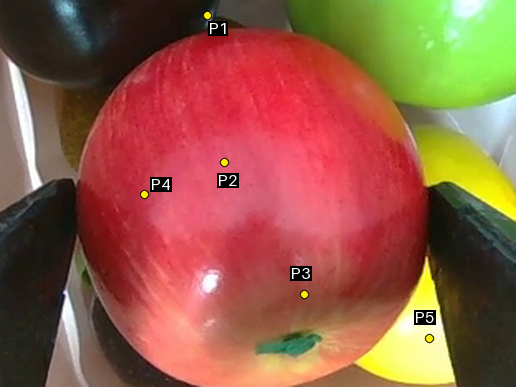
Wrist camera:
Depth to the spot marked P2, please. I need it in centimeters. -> approximately 11.5 centimetres
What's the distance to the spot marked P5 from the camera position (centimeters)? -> approximately 18.2 centimetres
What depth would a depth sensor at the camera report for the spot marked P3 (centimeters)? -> approximately 11.7 centimetres
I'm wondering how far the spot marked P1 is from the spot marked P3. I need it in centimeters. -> approximately 8.6 centimetres
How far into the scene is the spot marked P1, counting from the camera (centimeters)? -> approximately 16.9 centimetres
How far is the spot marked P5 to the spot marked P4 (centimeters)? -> approximately 10.1 centimetres
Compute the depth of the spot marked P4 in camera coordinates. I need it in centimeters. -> approximately 11.8 centimetres
